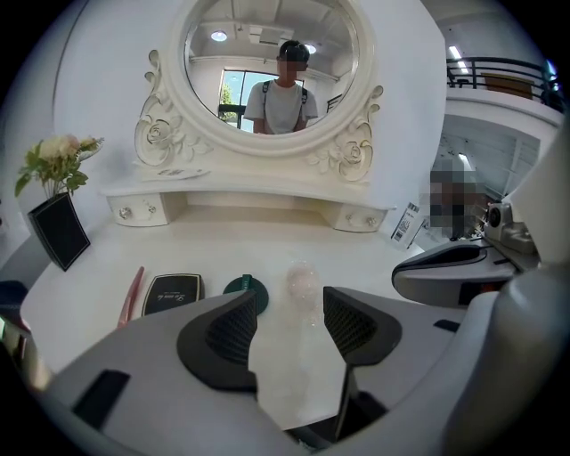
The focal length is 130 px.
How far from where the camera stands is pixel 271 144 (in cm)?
27.9

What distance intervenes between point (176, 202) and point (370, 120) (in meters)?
0.55

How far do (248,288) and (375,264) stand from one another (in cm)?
24.0

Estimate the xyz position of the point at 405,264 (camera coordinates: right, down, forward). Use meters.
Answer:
(0.116, 0.037, 0.102)

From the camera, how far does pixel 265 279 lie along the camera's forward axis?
0.583ft

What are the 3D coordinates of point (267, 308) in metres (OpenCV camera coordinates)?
(-0.022, 0.097, 0.143)

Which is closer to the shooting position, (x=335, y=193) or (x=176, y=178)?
(x=176, y=178)

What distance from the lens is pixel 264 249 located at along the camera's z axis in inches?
8.96

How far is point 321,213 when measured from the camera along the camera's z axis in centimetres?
39.3

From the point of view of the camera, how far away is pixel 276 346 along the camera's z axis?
108 mm

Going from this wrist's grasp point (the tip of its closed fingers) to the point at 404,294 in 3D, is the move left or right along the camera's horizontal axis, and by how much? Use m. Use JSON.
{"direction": "right", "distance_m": 0.102}

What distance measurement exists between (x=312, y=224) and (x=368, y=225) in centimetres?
15.4

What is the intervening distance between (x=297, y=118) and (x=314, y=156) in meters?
0.11

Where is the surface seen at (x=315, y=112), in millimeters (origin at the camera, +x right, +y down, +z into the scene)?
(76, -294, 283)

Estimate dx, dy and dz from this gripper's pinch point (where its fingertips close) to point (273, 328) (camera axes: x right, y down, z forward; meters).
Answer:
(-0.021, 0.057, 0.015)

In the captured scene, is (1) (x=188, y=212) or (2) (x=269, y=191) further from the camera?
(1) (x=188, y=212)

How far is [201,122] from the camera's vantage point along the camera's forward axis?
220 mm

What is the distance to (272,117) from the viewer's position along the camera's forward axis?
27.7 centimetres

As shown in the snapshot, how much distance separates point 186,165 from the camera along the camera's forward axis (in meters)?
0.27

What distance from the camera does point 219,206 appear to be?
33.8cm

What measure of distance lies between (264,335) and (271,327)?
0.036ft

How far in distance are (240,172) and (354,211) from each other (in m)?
0.29

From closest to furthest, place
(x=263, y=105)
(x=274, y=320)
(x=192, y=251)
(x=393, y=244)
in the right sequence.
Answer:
(x=274, y=320), (x=192, y=251), (x=263, y=105), (x=393, y=244)

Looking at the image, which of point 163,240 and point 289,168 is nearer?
point 163,240

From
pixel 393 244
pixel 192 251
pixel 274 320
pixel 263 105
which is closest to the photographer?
pixel 274 320

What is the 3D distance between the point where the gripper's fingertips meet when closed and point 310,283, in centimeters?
8.3

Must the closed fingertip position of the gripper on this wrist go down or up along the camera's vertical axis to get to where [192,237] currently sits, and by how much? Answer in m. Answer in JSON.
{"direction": "up", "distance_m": 0.033}
